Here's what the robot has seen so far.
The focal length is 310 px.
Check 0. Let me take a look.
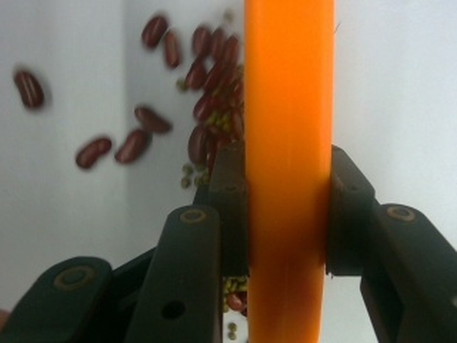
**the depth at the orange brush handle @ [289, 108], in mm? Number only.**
62

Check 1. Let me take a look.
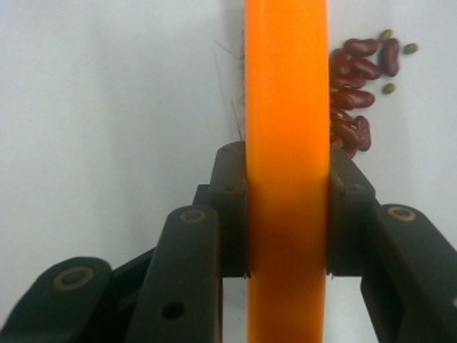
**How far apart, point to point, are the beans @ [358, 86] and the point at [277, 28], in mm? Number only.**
80

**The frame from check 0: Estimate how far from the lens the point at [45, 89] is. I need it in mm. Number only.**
118

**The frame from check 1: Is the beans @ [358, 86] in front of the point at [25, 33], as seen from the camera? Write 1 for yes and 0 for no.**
1

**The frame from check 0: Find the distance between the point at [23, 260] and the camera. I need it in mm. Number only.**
124

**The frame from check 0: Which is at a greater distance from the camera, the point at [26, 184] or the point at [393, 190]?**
point at [393, 190]

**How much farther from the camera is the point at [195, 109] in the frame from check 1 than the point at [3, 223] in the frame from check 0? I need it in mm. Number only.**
31

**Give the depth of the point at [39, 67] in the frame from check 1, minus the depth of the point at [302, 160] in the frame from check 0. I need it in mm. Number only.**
95

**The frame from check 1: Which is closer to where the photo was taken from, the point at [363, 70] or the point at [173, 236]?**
point at [173, 236]

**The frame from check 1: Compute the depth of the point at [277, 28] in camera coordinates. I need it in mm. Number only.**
71

